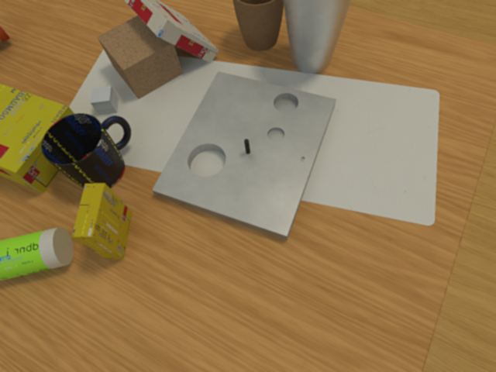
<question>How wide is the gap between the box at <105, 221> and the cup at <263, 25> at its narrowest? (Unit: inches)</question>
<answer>11.8</answer>
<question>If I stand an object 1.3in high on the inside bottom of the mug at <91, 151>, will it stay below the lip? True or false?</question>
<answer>true</answer>
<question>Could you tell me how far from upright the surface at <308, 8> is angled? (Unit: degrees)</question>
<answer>5</answer>
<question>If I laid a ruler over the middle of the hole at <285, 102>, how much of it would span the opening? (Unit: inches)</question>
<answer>1.3</answer>
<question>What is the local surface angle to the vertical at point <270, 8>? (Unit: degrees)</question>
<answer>2</answer>
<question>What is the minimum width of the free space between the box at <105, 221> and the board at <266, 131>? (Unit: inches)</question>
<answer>1.3</answer>
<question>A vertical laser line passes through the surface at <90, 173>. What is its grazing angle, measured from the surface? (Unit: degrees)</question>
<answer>2</answer>
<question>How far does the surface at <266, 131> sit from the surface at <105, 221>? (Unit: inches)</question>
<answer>8.8</answer>
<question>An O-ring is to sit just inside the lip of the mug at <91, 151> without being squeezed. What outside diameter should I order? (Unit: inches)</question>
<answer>2.7</answer>
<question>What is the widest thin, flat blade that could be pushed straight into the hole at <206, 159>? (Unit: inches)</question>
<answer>1.9</answer>
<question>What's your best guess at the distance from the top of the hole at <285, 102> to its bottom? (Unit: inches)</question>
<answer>0.4</answer>
